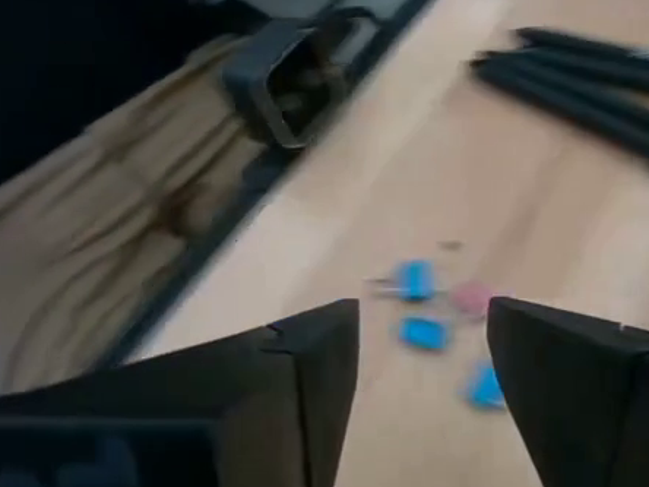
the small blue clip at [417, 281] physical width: 1.7 cm.
